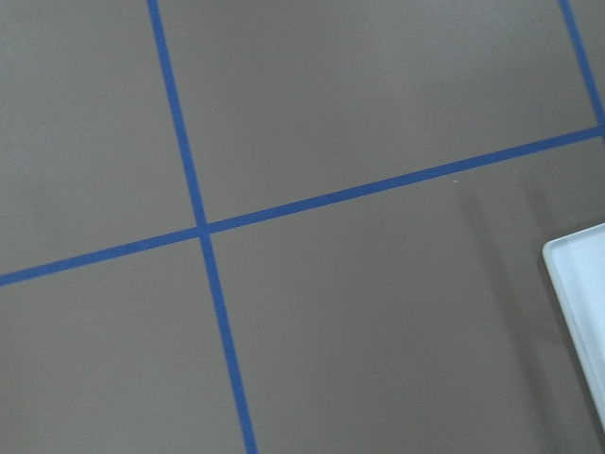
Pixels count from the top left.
Operator: Guess how far point column 216, row 43 is from the lens. (in centimeters) Answer in JSON.
Robot: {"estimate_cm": 43.2}
Operator: What's the range from the camera to point column 33, row 20? (in centimeters) Answer in JSON.
Robot: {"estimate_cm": 42.1}
Operator: Give me the range from the camera to point column 371, row 46. (in centimeters) Answer in JSON.
Robot: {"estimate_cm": 44.3}
Operator: What's the spatial distance between point column 536, row 175 and point column 590, row 334? (in centimeters) Answer in JSON.
Robot: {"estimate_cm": 16.3}
Operator: From where this photo was taken, how far away is point column 536, row 175? (in centimeters) Answer in JSON.
Robot: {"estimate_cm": 44.2}
Operator: Find the depth of point column 590, row 334. (in centimeters) Answer in JSON.
Robot: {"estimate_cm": 42.6}
Operator: please estimate depth for point column 216, row 66
(in centimeters) Answer in JSON.
Robot: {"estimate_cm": 42.9}
